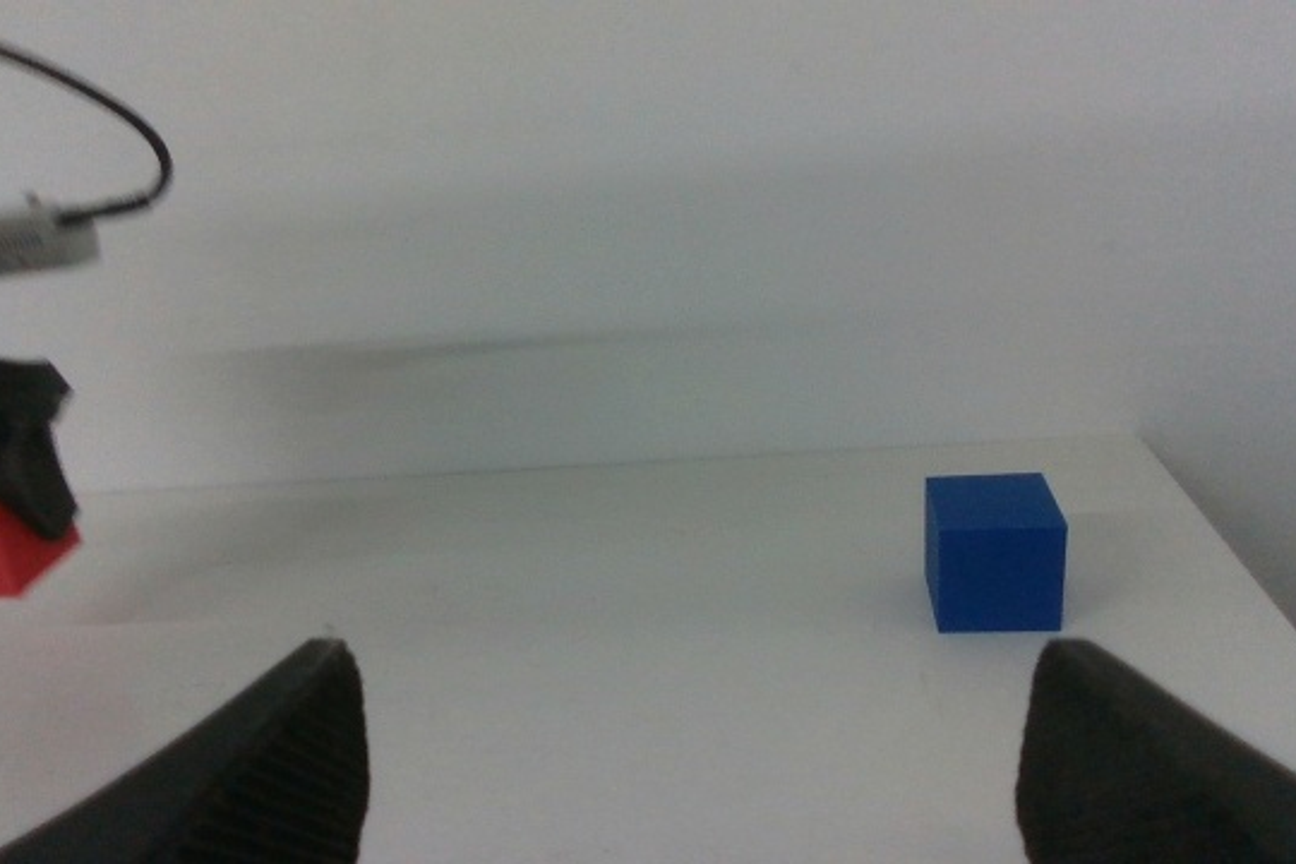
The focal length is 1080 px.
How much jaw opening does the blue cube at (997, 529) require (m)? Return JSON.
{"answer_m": 0.053}
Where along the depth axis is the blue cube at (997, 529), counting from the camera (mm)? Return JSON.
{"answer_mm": 439}
